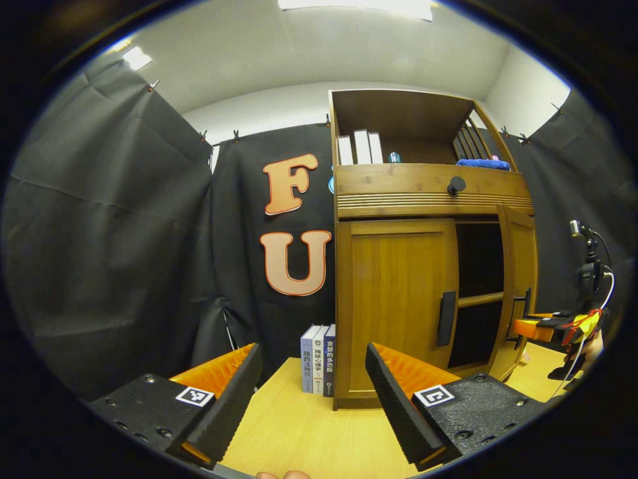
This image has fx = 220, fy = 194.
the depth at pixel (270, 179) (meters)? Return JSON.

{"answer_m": 1.028}

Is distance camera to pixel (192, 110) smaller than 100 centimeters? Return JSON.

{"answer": false}

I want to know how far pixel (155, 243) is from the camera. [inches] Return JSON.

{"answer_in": 23.5}

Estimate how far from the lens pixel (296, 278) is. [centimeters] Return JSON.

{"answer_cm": 95.7}

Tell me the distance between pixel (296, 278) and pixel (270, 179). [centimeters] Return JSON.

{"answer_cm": 57.6}

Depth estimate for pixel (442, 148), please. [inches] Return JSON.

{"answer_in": 32.3}

